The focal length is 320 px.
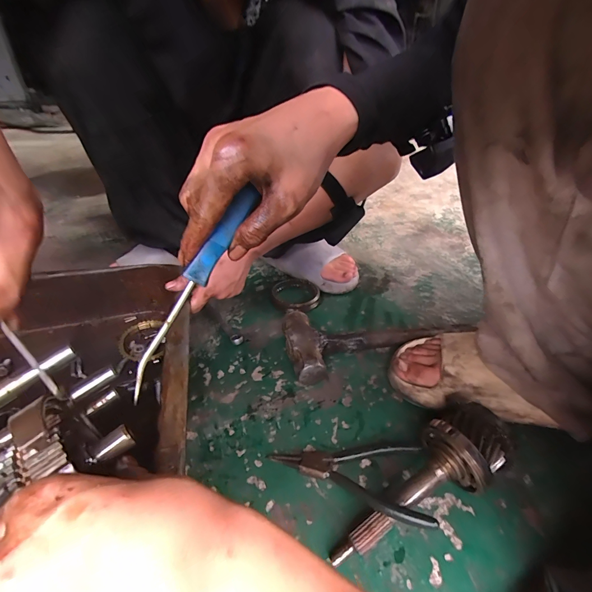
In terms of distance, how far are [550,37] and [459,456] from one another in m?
0.317

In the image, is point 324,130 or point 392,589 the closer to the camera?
point 324,130

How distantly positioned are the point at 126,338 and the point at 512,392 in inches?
20.13

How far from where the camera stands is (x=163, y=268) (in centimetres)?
49.7

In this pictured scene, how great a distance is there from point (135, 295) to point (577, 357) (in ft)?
1.882

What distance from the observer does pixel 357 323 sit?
55.5 centimetres

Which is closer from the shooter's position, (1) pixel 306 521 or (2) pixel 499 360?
(1) pixel 306 521

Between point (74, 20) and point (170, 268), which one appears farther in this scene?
point (170, 268)

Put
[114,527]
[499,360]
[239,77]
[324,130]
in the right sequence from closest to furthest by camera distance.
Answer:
[114,527], [324,130], [499,360], [239,77]

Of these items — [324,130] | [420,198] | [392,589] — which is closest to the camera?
[324,130]

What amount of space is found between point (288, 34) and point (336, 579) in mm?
457

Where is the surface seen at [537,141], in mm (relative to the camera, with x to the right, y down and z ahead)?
(124, -79, 166)

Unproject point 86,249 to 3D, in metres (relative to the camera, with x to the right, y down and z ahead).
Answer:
(-0.505, -0.113, 0.778)

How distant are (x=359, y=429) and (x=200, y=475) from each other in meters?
0.186

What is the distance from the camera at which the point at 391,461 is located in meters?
0.352

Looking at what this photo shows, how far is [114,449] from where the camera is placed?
222 mm

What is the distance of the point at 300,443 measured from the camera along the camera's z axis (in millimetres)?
372

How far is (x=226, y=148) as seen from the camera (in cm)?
18.7

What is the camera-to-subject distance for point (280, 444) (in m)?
0.371

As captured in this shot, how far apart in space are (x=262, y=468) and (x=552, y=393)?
1.038ft

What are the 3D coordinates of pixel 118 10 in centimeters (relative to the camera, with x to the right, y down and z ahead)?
(-20.4, -32.7, 37.1)

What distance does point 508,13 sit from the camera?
149 mm

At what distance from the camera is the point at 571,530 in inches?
11.77
